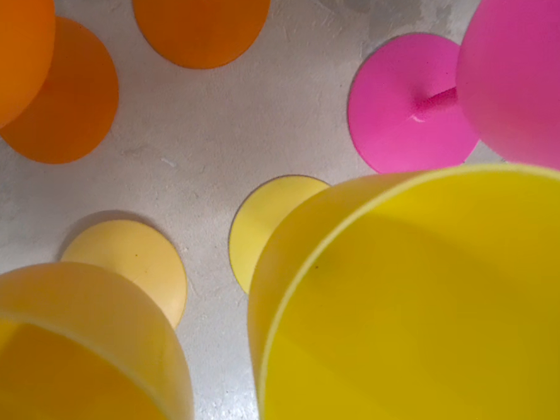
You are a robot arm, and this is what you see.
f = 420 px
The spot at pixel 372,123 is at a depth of 25 centimeters.
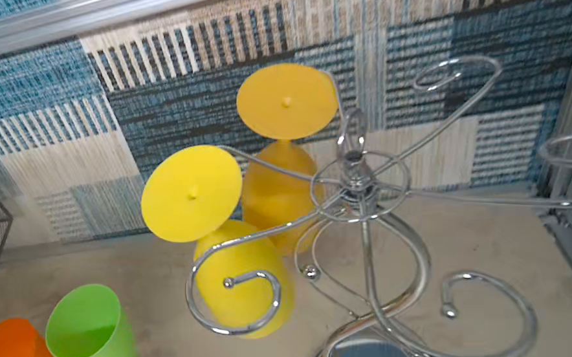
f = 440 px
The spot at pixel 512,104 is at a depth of 64 centimeters.
